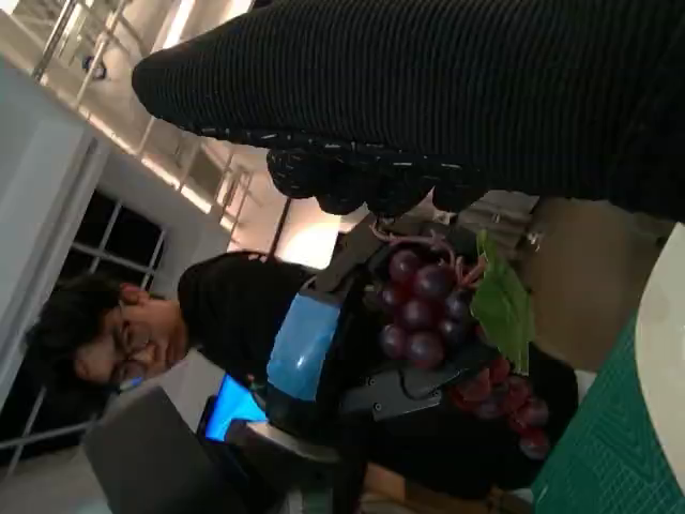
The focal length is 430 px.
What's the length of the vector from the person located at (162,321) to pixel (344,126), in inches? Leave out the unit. 27.7
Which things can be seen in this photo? Red-purple grapes, a green leaf, a ribbed black object, a dark mechanical device with a blue patch, a person wearing glasses, a lit blue screen, a green textured surface and part of a pale round-edged object are in view.
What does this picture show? A sideways view of a dark robotic gripper by a bunch of grapes with a green leaf, with a ribbed black form close to the camera and a person in glasses in the background.
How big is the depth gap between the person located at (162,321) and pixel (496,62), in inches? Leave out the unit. 25.1
